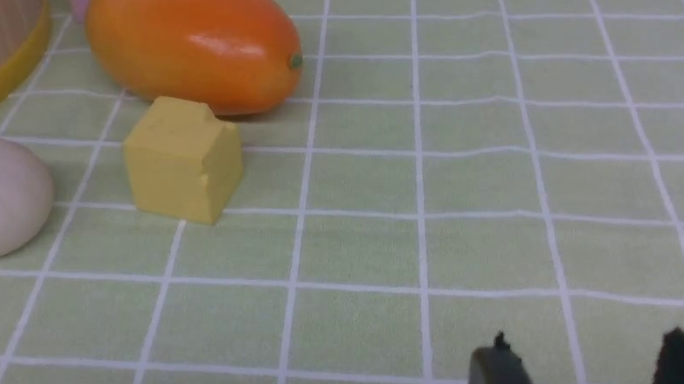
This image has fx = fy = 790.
Q1. Which has more distance from the camera: the spot at pixel (578, 326) or the spot at pixel (516, 163)?
A1. Probably the spot at pixel (516, 163).

Q2. the camera and the spot at pixel (198, 176) less than 67 centimeters apart? Return a boolean.
A2. true

Q3. The spot at pixel (209, 21) — depth? I need it in cm.
A3. About 33.8 centimeters from the camera.

